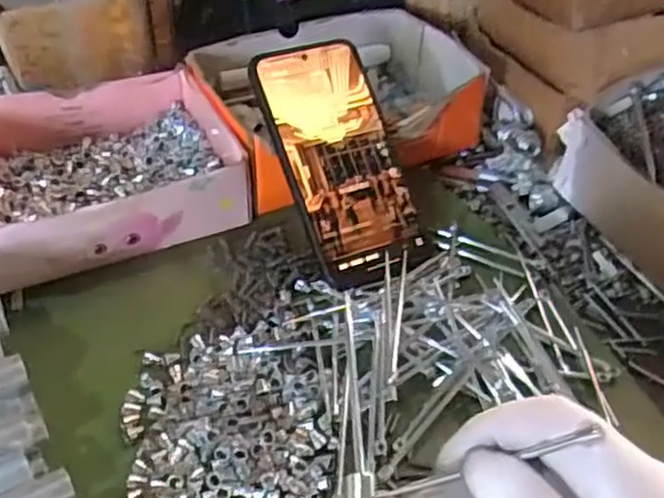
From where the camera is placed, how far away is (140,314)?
16.63 inches

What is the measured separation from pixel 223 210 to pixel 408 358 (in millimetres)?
161

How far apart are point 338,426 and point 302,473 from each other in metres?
0.032

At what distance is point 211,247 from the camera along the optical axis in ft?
1.499

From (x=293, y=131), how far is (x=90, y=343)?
0.580 feet

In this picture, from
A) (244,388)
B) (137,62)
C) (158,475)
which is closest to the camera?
(158,475)

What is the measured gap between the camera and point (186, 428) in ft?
1.197

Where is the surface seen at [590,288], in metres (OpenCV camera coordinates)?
(0.162, 0.025, 0.446)

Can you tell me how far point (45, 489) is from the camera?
0.313 meters

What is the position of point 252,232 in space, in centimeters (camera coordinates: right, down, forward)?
(-5.3, -1.1, 47.4)

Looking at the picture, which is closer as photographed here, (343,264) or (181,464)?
(181,464)

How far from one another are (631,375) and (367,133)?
0.214m

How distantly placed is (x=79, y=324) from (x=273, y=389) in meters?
0.125

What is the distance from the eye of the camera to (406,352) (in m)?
0.390

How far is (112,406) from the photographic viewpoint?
1.241ft

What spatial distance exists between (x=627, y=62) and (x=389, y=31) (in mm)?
196

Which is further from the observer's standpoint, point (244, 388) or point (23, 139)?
point (23, 139)

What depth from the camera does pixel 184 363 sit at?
0.396 metres

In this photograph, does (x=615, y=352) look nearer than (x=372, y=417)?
No

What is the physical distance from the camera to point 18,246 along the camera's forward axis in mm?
405

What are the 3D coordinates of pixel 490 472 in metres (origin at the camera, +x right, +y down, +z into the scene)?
(0.054, 0.076, 0.243)

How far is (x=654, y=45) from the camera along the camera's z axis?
470 millimetres

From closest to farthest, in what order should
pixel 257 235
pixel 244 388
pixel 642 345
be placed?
pixel 244 388
pixel 642 345
pixel 257 235
